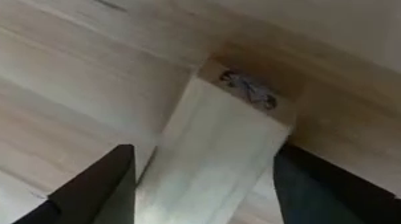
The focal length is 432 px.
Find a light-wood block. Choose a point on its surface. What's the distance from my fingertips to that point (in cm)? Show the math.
Where the fingertips would meet: at (204, 166), depth ~ 11.0 cm
Light-wood block: at (209, 186), depth ~ 10.0 cm
Ahead = object depth - fingertip depth = 10.0 - 11.0 = -1.0 cm
Right of the fingertips ~ 0.0 cm
Down from the fingertips ~ 0.3 cm
Straight-line distance = sqrt(ahead**2 + right**2 + down**2) = sqrt((-1.0)**2 + 0.0**2 + 0.3**2) = 1.0 cm
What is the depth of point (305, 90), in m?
0.100
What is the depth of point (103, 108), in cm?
12.0
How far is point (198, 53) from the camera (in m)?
0.105
